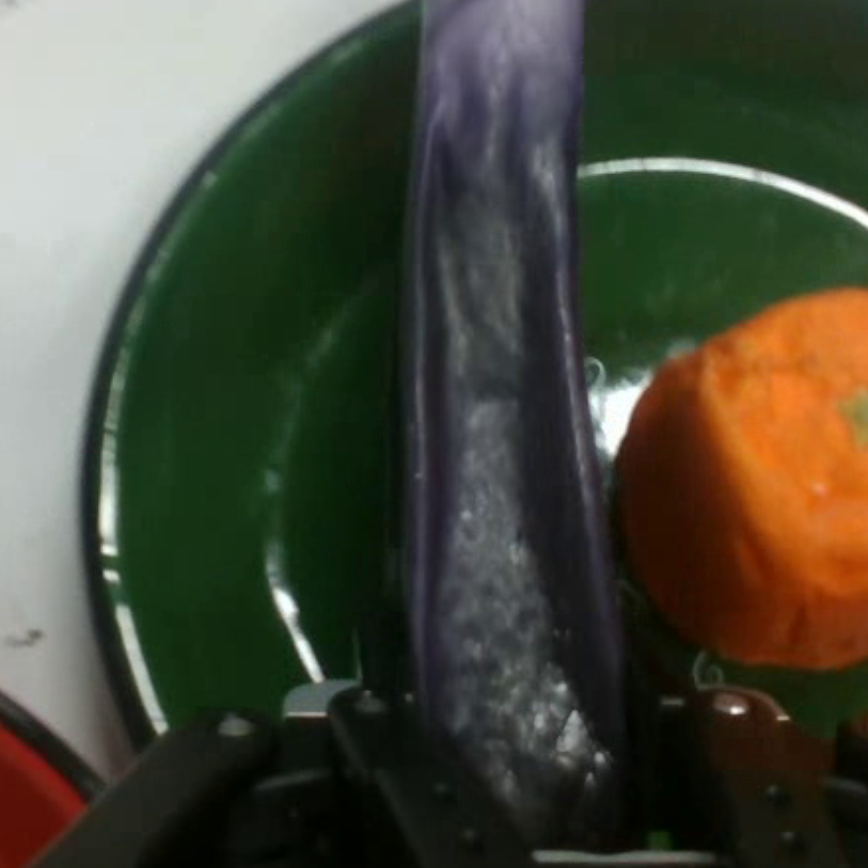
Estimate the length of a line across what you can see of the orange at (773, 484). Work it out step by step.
Actual size: about 6.5 cm
Edges: (773, 304), (773, 665)
Apparent size = 665 - 304 = 361 px
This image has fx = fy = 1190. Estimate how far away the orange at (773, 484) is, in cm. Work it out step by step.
Depth = focal length * actual size / apparent size = 1190 * 6.5 / 361 = 21.4 cm
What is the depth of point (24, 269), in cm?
29.0
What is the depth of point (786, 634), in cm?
20.7
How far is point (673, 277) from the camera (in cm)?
26.6
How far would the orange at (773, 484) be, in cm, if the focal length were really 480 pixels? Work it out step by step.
Depth = focal length * actual size / apparent size = 480 * 6.5 / 361 = 8.6 cm
